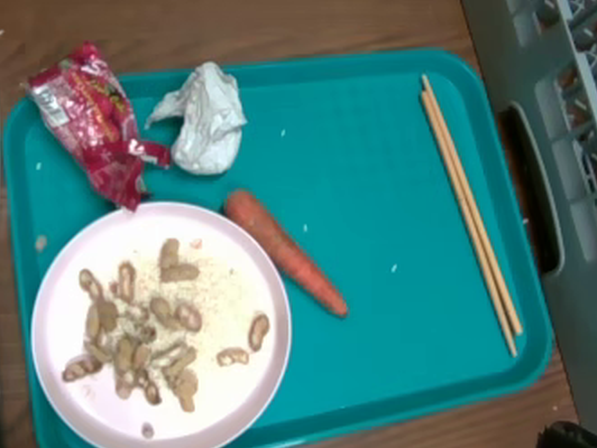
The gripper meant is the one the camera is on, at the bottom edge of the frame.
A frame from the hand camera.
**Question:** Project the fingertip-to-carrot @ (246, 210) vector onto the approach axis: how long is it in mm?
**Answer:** 341 millimetres

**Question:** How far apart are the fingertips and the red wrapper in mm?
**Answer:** 394 millimetres

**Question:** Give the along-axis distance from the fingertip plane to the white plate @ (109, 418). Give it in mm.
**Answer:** 249 millimetres

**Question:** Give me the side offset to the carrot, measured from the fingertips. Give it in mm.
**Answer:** left by 10 millimetres

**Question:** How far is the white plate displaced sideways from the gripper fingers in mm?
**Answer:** left by 108 millimetres

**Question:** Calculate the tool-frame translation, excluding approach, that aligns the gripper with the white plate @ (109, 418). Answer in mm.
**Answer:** left by 108 millimetres, then down by 230 millimetres

